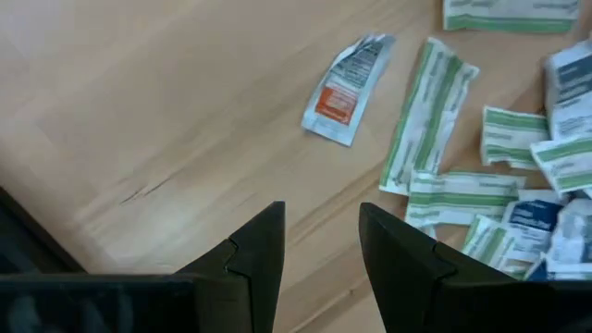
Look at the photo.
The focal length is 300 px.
Query: In a straight line, how far is the green-and-white strips at pixel <425, 110> from the fingertips?
Result: ~102 mm.
Query: Tell me whether the lone orange-marked packet at pixel <344, 88> sits left of the fingers.
Result: No.
Query: Is the lone orange-marked packet at pixel <344, 88> still farther away than 140 mm along the line the tool tip is pointing?
Result: No.
Query: Am I supposed to move up or down in my camera frame to point at the lone orange-marked packet at pixel <344, 88>?
Result: Up.
